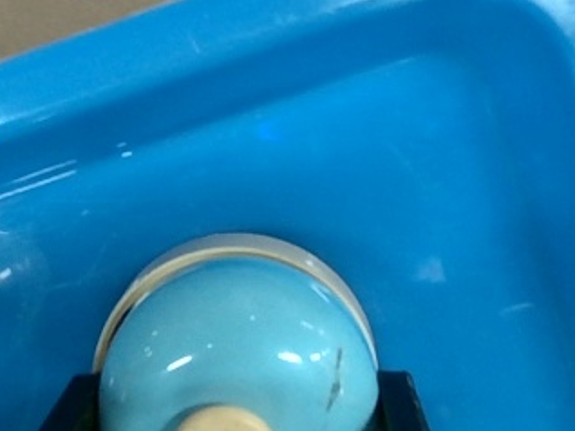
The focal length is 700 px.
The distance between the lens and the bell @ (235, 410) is 0.13 m.
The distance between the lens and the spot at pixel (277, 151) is 0.16 m.
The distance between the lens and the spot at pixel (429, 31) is 0.14 m.
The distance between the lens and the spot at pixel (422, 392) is 0.17 m.
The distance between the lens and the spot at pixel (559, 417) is 0.17 m.
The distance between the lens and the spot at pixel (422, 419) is 0.14 m.
